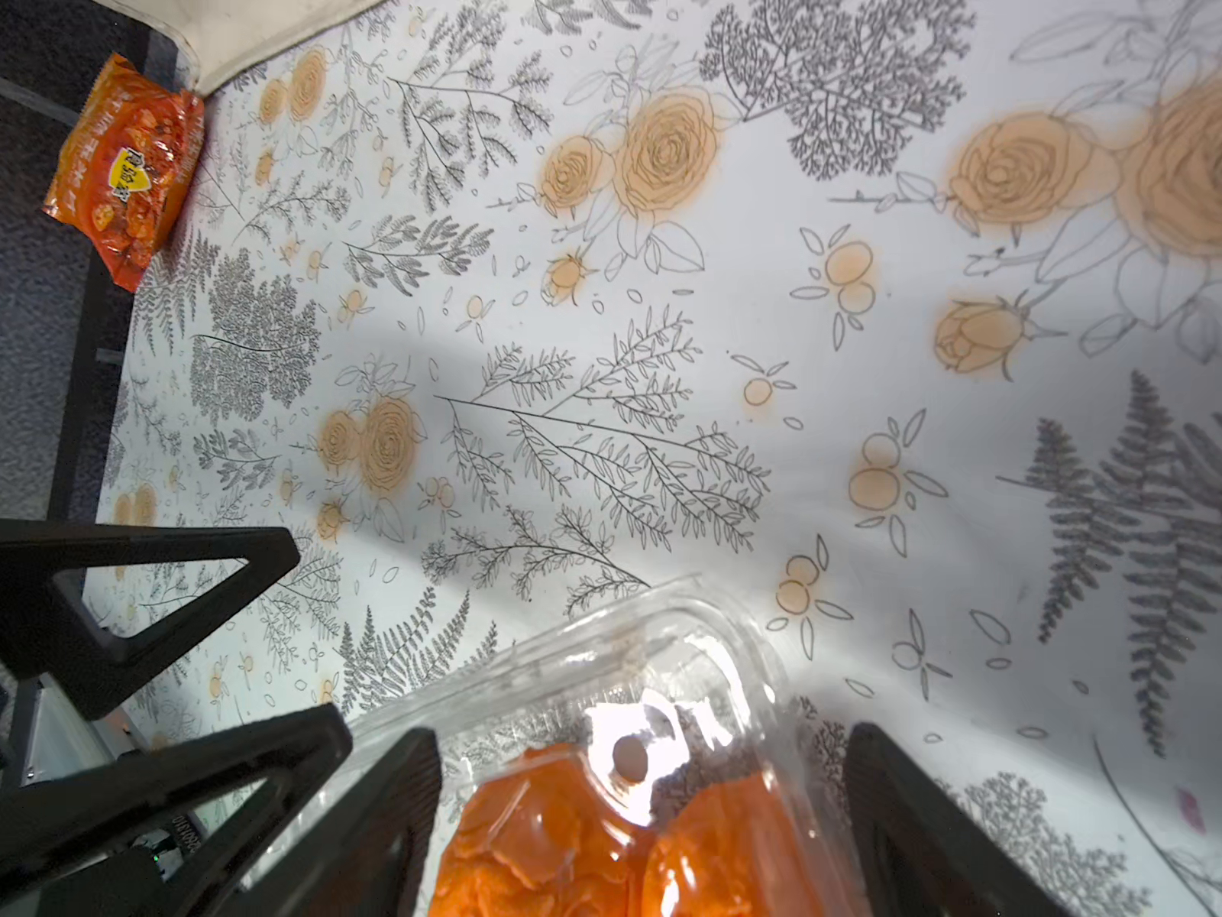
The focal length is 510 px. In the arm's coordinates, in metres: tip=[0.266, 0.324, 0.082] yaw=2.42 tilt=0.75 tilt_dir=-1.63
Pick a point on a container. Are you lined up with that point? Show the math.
Container: pixel (646, 698)
Going straight down, the gripper lands at: (752, 665)
Offset right in the image ≈ -0.036 m
Offset up in the image ≈ -0.015 m
Image right, in the arm's axes = (cos(yaw), sin(yaw)) = (cos(2.42), sin(2.42)) = (-0.751, 0.661)
Image up, in the arm's axes = (-sin(yaw), cos(yaw)) = (-0.661, -0.751)
Move = offset right × image right + offset up × image up = -0.036 × (-0.751, 0.661) + (-0.015) × (-0.661, -0.751) = (0.037, -0.013) m
Goal = tip + move = (0.266, 0.324) + (0.037, -0.013) = (0.303, 0.311) m
Distance to move = √(0.037² + (-0.013)²) = 0.039 m
Lined up (within 0.02 m)? 0.039 ≥ 0.02, so no
